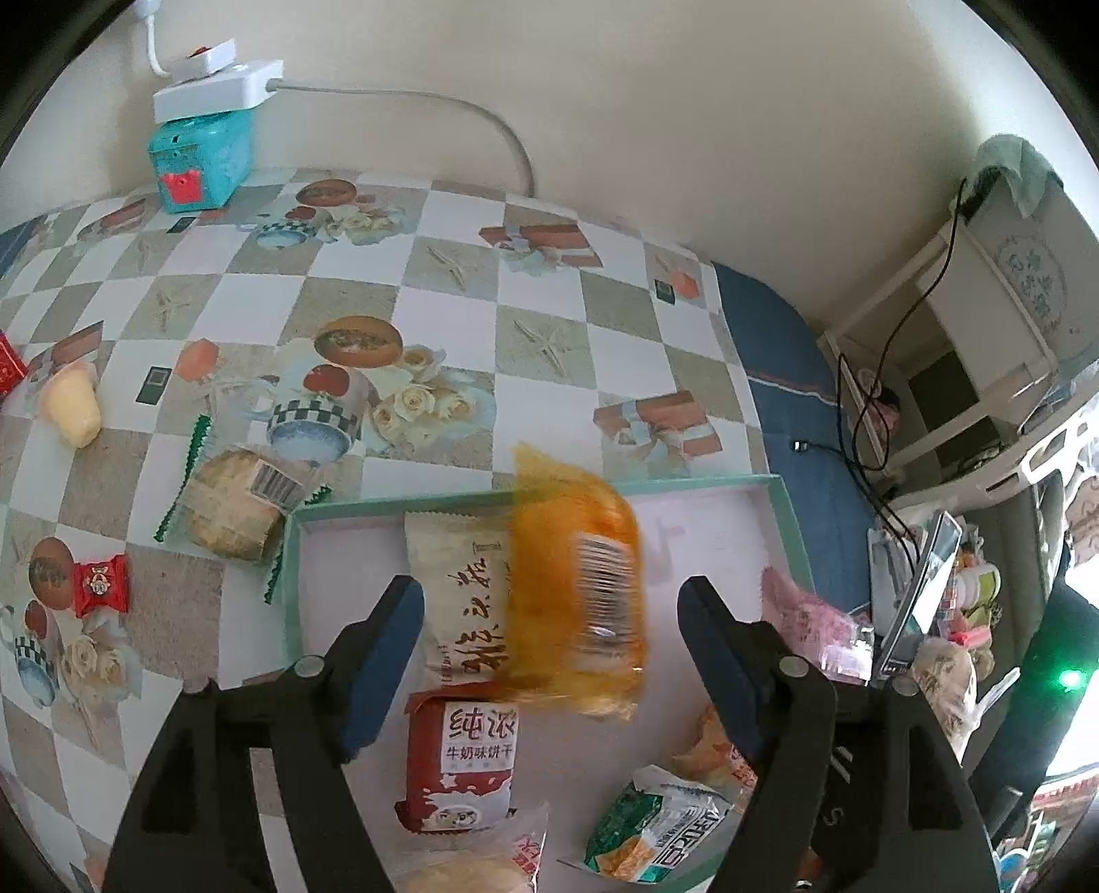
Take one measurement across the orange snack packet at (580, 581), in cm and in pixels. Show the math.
Real size ~ 5.1 cm
Endpoints: (511, 576), (640, 587)
Size in the image = sqrt((640 - 511)**2 + (587 - 576)**2) = 129 px
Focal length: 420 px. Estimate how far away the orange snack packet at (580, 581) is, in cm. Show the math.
Depth = focal length * real size / size in the image = 420 * 5.1 / 129 = 16.6 cm
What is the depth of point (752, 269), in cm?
42.1
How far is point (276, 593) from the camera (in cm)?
15.5
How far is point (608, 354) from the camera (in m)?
0.280
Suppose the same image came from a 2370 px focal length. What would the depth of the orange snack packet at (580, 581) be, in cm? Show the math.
Depth = focal length * real size / size in the image = 2370 * 5.1 / 129 = 93.7 cm
